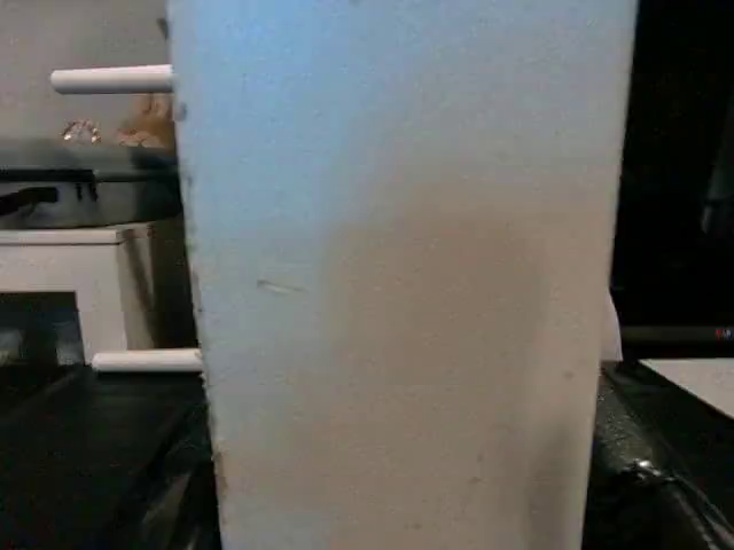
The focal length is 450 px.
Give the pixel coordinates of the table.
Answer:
(401, 288)

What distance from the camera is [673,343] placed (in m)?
0.69
